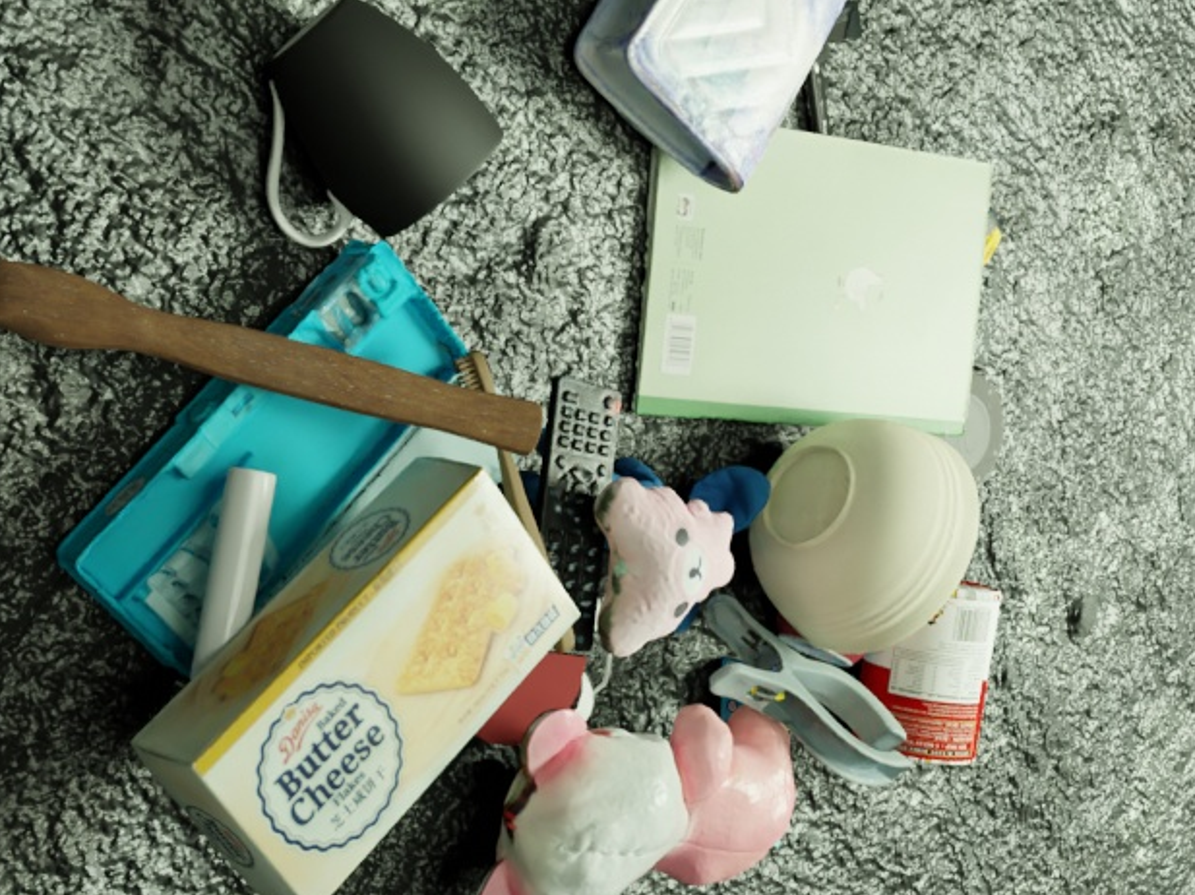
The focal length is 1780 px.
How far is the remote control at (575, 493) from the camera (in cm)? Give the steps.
Edges: (592, 384), (573, 649)
True span parallel to the image plane ≈ 14.6 cm
Span in the image = √((592 − 573)² + (649 − 384)²) = 266 px
Depth = focal length × true span ÷ span in the image = 1780 × 14.6 ÷ 266 = 97.7 cm
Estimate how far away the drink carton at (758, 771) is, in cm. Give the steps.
Edges: (745, 707), (762, 855)
True span parallel to the image plane ≈ 9.6 cm
Span in the image = √((762 − 745)² + (855 − 707)²) = 149 px
Depth = focal length × true span ÷ span in the image = 1780 × 9.6 ÷ 149 = 114.7 cm
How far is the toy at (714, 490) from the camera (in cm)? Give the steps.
Edges: (526, 490), (770, 490)
True span parallel to the image plane ≈ 14.3 cm
Span in the image = 770 − 526 = 244 px
Depth = focal length × true span ÷ span in the image = 1780 × 14.3 ÷ 244 = 104.3 cm
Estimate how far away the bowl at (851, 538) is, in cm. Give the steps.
Edges: (857, 419), (857, 658)
True span parallel to the image plane ≈ 14.6 cm
Span in the image = 658 − 419 = 239 px
Depth = focal length × true span ÷ span in the image = 1780 × 14.6 ÷ 239 = 108.7 cm
